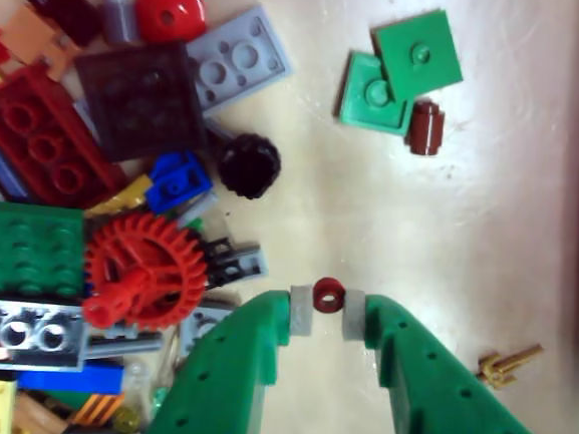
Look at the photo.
Give me the range from the camera to pixel (124, 55). Roughly is fine.
=> It's roughly 81 mm from the lens.
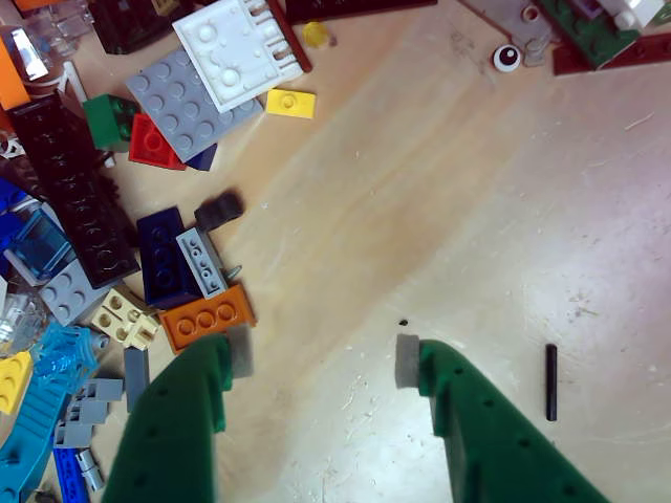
Give me the range from the camera to the orange plate located at (203, 318). Roughly is fine.
=> It's roughly 171 mm from the lens.
